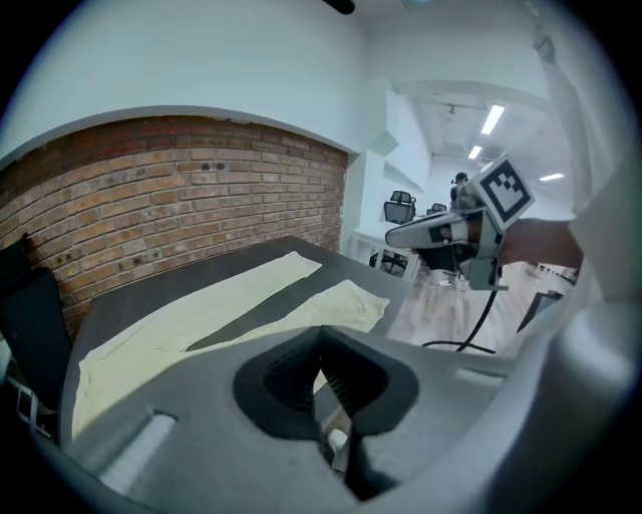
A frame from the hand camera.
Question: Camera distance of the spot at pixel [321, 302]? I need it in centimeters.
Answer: 46.6 cm.

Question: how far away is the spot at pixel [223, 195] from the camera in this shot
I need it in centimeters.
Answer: 64.7 cm.

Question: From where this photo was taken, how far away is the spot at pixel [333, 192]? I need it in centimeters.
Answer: 129.2 cm.

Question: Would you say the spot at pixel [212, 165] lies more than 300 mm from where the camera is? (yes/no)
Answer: Yes.

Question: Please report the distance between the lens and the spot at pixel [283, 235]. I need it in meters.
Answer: 1.015 m.

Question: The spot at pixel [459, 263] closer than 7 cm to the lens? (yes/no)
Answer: No.

